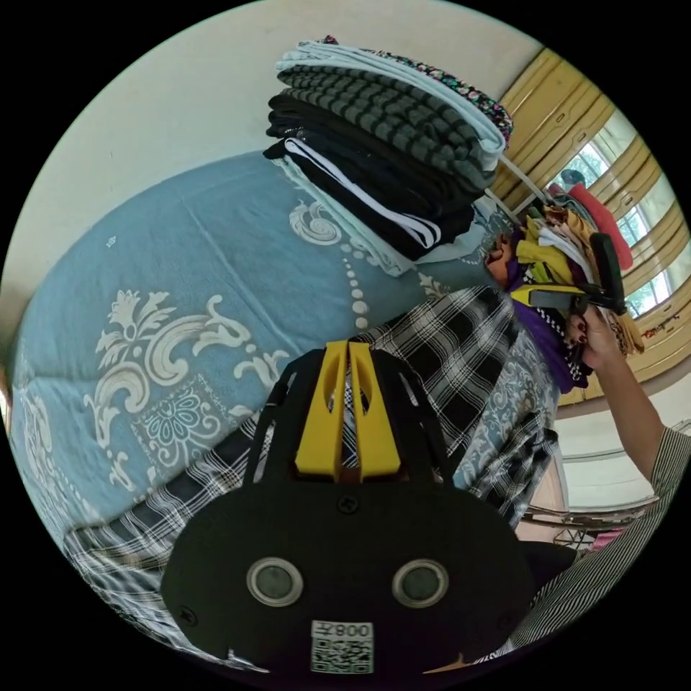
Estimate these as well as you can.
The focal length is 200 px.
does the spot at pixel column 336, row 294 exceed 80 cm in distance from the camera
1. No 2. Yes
1
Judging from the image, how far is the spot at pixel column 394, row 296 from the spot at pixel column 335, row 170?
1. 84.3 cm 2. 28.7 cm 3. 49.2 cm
2
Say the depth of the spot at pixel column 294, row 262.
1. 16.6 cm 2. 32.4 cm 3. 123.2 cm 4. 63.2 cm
2
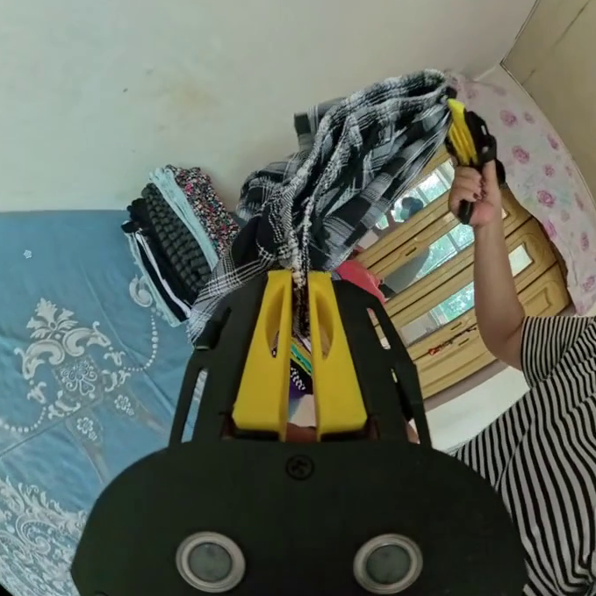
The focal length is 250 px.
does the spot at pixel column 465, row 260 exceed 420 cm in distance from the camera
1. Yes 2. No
2
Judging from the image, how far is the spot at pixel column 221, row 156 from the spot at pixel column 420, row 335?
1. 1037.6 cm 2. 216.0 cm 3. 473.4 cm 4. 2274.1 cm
2
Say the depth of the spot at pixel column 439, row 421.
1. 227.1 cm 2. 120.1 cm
1
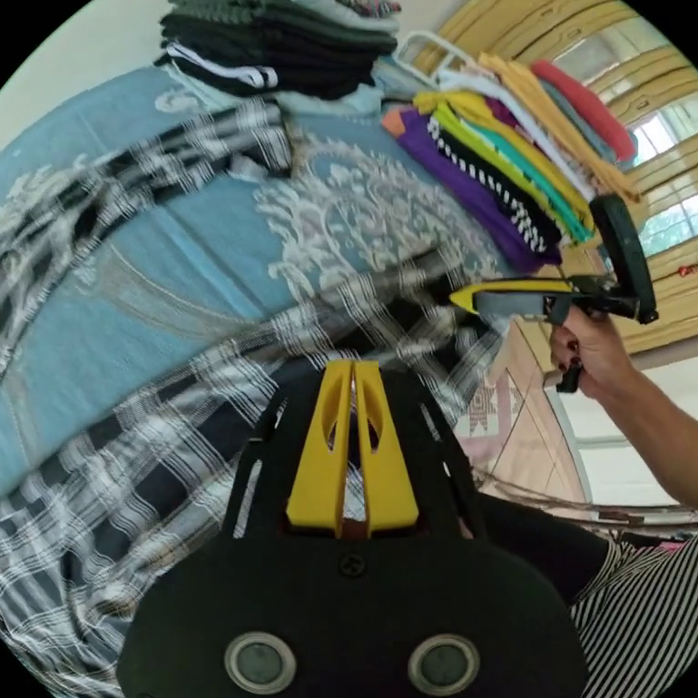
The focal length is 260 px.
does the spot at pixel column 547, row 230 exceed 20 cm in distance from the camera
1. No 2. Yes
2
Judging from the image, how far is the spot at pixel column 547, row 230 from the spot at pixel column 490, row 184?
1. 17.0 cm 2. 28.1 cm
1
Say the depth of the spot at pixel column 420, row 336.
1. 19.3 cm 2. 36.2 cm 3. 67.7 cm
2
